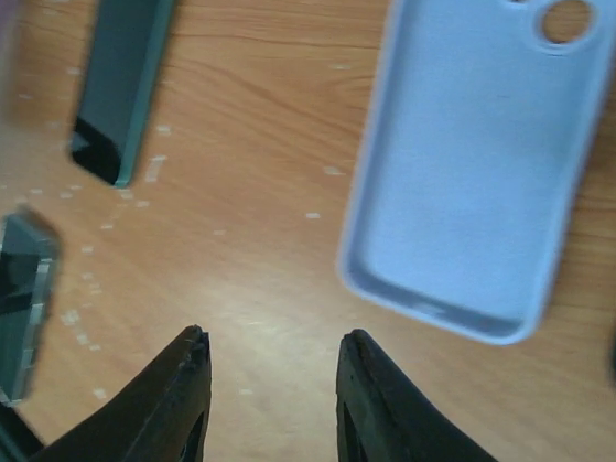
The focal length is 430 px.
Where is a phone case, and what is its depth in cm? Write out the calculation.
Pixel: (485, 111)
Edge pixels: (372, 99), (589, 146)
Size in the image = sqrt((589 - 372)^2 + (146 - 99)^2) = 222 px
Actual size ≈ 8.0 cm
Depth = focal length * actual size / size in the image = 430 * 8.0 / 222 = 15.5 cm
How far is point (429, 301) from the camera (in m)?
0.175
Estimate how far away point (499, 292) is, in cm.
16.1
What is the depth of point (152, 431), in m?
0.060
